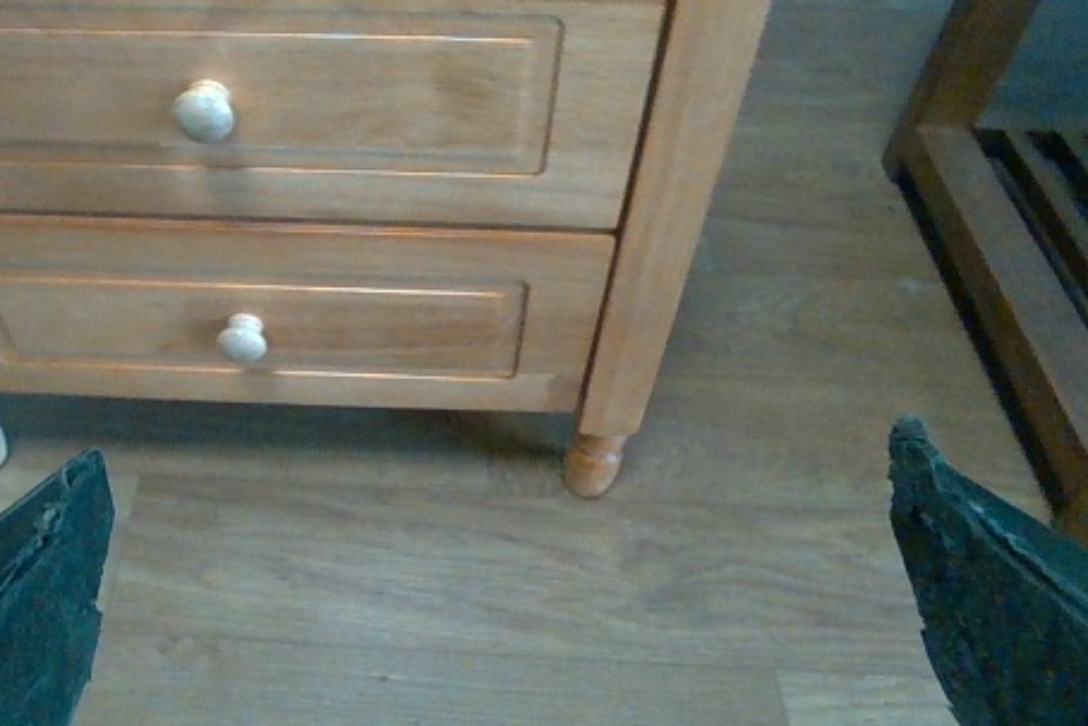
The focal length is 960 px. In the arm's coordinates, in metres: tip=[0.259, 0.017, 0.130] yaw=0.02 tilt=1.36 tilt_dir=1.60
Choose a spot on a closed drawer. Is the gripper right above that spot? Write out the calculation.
Closed drawer: at (1, 82)
Going straight down, the gripper lands: below the image
Gap right in the image ≈ -0.182 m
Gap up in the image ≈ 0.286 m
Image right, in the arm's axes = (cos(yaw), sin(yaw)) = (cos(0.02), sin(0.02)) = (1.000, 0.020)
Image up, in the arm's axes = (-sin(yaw), cos(yaw)) = (-0.020, 1.000)
Move = gap right × image right + gap up × image up = -0.182 × (1.000, 0.020) + 0.286 × (-0.020, 1.000) = (-0.188, 0.282) m
Goal = tip + move = (0.259, 0.017) + (-0.188, 0.282) = (0.071, 0.299) m
Length of the move = √((-0.188)² + 0.282²) = 0.339 m
Lined up (within 0.02 m)? 0.339 ≥ 0.02, so no
